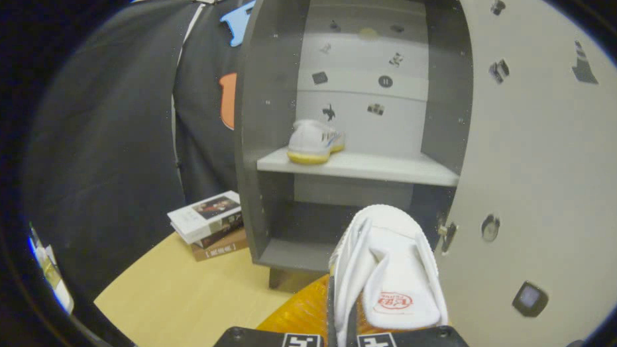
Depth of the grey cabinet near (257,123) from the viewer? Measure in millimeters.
350 millimeters

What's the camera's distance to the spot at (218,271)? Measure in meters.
0.486 meters

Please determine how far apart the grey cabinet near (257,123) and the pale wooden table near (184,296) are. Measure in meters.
0.469 meters

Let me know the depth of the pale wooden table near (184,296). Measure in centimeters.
37.3 centimeters

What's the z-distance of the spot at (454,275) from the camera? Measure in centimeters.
24.4 centimeters

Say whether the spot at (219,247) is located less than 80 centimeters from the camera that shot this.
yep

